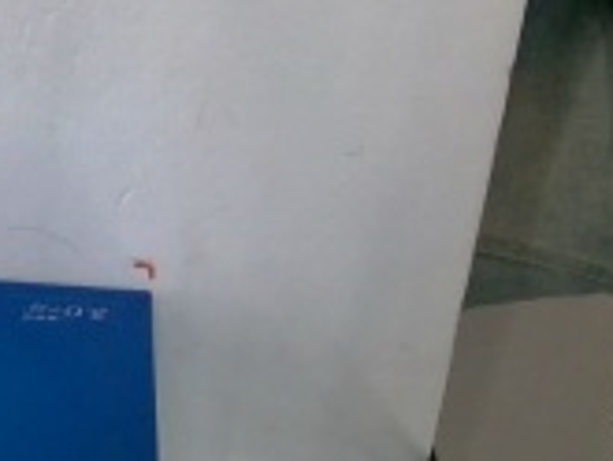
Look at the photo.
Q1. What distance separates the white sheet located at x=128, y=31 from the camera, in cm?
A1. 31.9 centimeters

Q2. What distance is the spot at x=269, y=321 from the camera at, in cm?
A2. 37.2 centimeters

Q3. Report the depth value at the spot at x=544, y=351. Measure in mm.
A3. 1204 millimeters

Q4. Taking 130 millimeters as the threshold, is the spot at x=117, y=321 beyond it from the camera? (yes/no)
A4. yes

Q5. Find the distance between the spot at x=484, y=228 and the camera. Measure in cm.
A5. 48.2 centimeters

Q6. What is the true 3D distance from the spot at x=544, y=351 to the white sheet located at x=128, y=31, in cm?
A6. 100.3 centimeters

